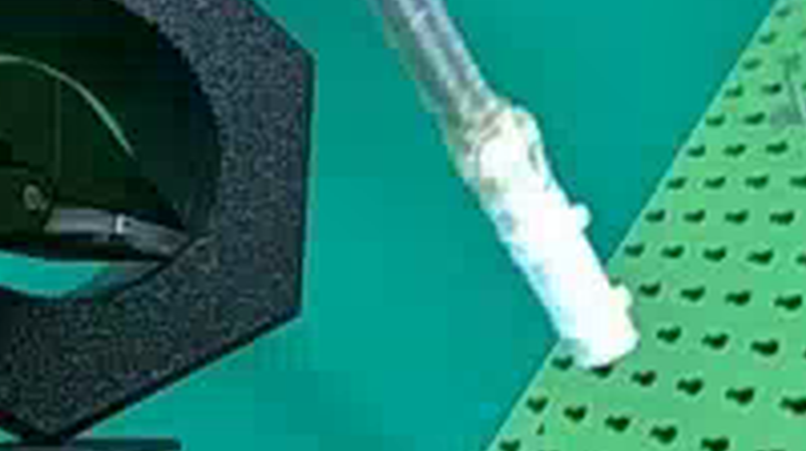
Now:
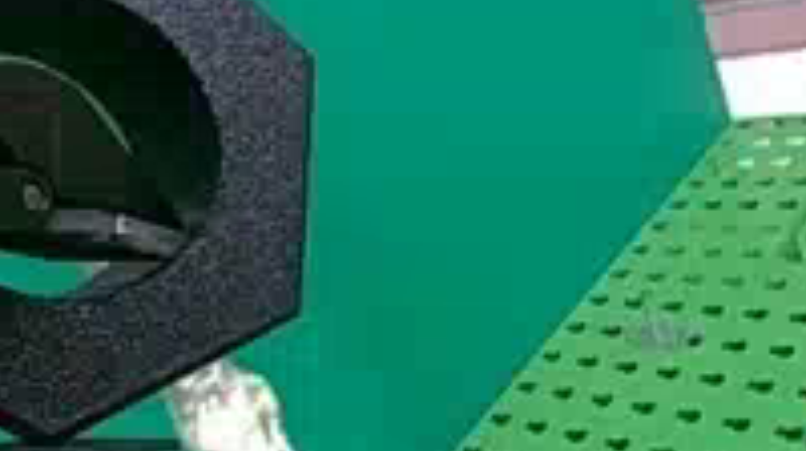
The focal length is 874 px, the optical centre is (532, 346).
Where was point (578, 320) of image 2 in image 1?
[716, 113]
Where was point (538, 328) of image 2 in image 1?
[677, 123]
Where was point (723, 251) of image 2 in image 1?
out of view
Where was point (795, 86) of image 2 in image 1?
out of view
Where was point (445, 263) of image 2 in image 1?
[587, 65]
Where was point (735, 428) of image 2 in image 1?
out of view
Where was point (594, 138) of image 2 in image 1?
out of view
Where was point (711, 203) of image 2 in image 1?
out of view
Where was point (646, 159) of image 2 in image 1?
out of view
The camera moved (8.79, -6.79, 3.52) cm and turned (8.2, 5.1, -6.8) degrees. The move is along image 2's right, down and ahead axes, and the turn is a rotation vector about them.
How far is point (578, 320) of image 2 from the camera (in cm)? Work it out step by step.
Same point in image 1: (716, 113)
Lens distortion: small
Corrected for the turn = (716, 113) rotated by (-8.2, -5.1, 6.8) degrees = (650, 263)
Parallax in x = 650 - 578 = 72 px
Pixels from centre = 650 - 532 = 118 px
Depth = (focal length × move right - pixels from centre × move ahead) / parallax = (874 × 8.79 - 118 × 3.52) / 72 = (7682.46 - 415.36) / 72 = 7267.1 / 72 = 100.9 cm
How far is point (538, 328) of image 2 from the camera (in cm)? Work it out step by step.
Same point in image 1: (677, 123)
Lens distortion: small
Corrected for the turn = (677, 123) rotated by (-8.2, -5.1, 6.8) degrees = (613, 267)
Parallax in x = 613 - 538 = 75 px
Pixels from centre = 613 - 532 = 81 px
Depth = (focal length × move right - pixels from centre × move ahead) / parallax = (874 × 8.79 - 81 × 3.52) / 75 = (7682.46 - 285.12) / 75 = 7397.34 / 75 = 98.6 cm
